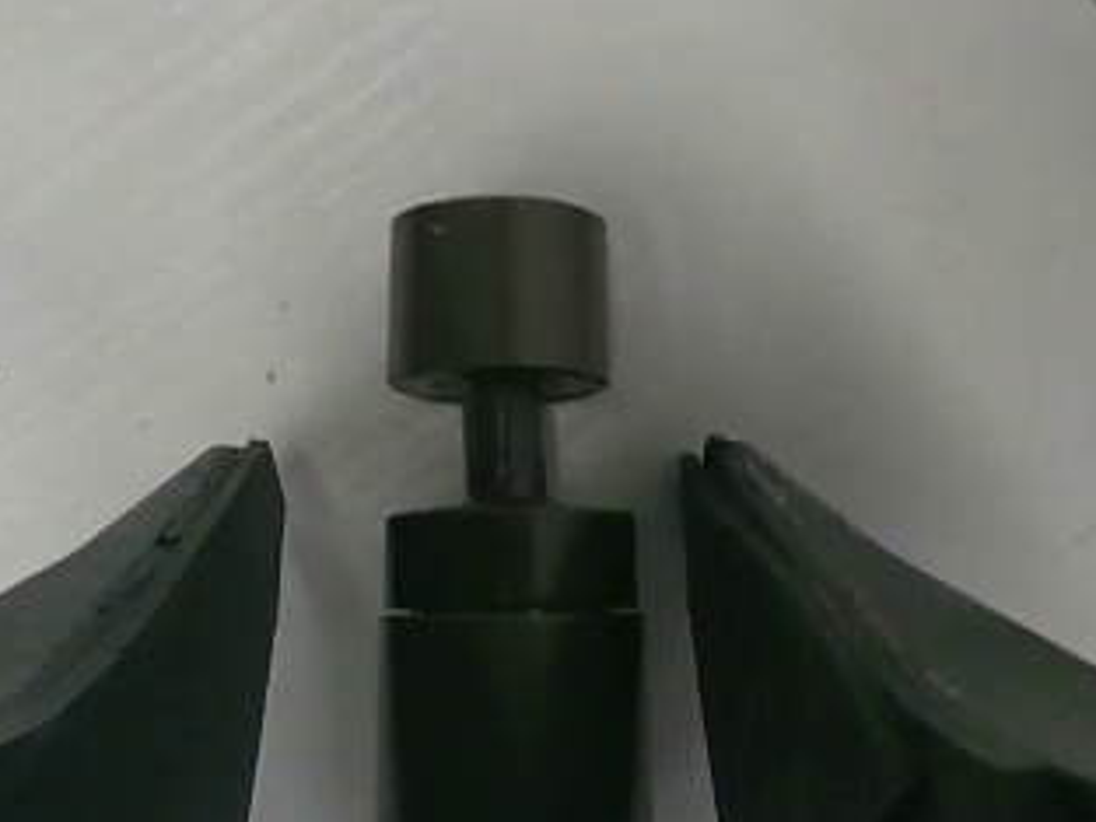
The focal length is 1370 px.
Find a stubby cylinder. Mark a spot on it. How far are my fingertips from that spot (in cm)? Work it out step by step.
Where the fingertips would meet: pixel (481, 479), depth ≈ 14.9 cm
Stubby cylinder: pixel (516, 816), depth ≈ 12.3 cm
Ahead = object depth - fingertip depth = 12.3 - 14.9 = -2.6 cm
Right of the fingertips ≈ 0.3 cm
Down from the fingertips ≈ 2.8 cm
Straight-line distance = √(ahead² + right² + down²) = √((-2.6)² + 0.3² + 2.8²) = 3.8 cm
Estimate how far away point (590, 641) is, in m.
0.13
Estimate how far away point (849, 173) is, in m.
0.16
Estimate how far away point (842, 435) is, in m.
0.15
